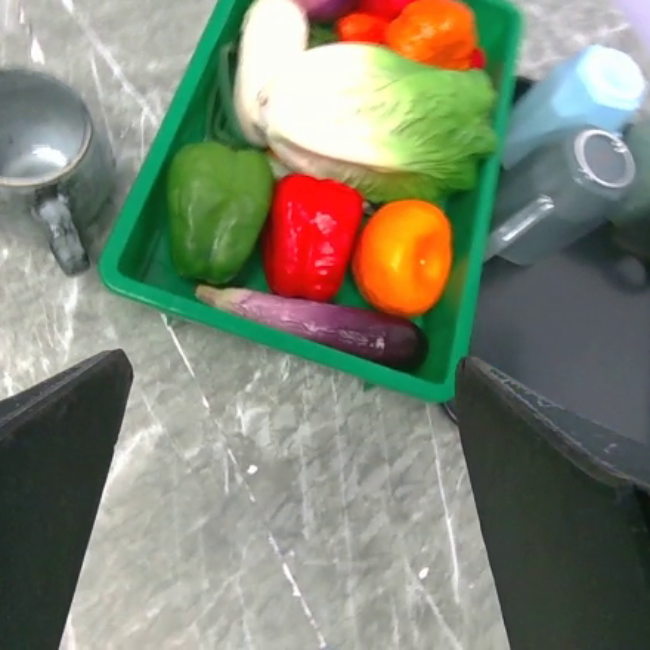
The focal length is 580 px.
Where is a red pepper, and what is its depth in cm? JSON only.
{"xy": [316, 213], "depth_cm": 39.0}
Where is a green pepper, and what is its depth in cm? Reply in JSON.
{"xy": [217, 183], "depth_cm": 37.4}
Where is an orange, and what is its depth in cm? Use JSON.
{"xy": [401, 265], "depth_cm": 39.8}
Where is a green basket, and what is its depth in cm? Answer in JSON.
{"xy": [135, 266], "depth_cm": 38.9}
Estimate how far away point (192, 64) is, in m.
0.407
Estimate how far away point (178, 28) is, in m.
0.486
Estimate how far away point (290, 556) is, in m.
0.387
